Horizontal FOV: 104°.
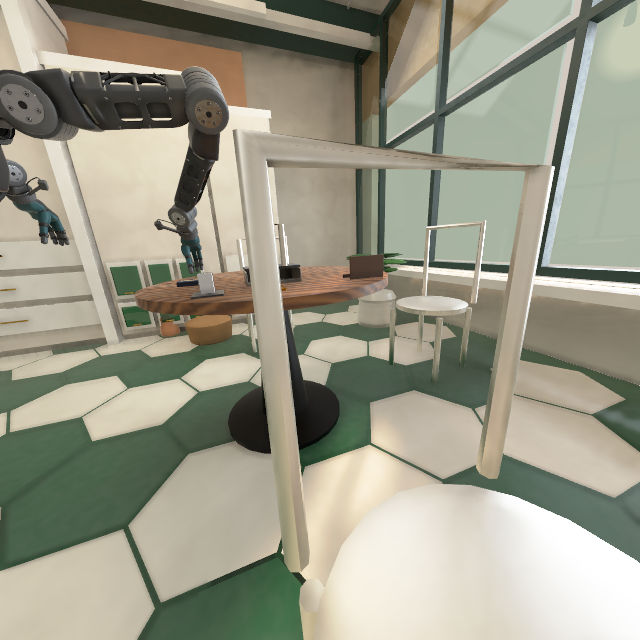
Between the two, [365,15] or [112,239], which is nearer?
[112,239]

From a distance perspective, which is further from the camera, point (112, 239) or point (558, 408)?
point (112, 239)

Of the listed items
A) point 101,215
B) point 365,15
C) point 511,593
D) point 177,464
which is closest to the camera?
point 511,593

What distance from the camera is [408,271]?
273.6 centimetres

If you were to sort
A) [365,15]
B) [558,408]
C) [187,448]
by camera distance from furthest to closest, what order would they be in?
[365,15] > [558,408] > [187,448]

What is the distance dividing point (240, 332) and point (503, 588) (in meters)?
2.685

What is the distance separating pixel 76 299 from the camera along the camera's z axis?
7.983 ft

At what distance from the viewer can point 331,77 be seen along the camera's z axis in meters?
3.567

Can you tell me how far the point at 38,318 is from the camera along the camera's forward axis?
2344 millimetres

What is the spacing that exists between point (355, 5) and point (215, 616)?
15.960 feet

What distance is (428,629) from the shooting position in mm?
262

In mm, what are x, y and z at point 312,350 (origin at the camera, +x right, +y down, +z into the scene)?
(-65, 264, 2162)

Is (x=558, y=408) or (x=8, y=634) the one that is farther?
(x=558, y=408)

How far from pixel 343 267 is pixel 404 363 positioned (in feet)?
2.934

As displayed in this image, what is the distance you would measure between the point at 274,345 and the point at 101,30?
4551 millimetres

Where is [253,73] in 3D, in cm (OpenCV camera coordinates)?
(-86.5, -320.5, 325.1)

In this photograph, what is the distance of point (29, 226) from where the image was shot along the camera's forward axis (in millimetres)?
2195

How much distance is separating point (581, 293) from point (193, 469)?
7.123ft

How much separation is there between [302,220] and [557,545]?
4.092 m

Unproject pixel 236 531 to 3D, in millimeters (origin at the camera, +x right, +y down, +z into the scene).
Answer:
(-268, 678, 801)

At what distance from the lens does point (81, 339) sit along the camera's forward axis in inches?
99.50

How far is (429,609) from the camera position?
27.6cm

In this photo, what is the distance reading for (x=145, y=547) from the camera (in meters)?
0.771
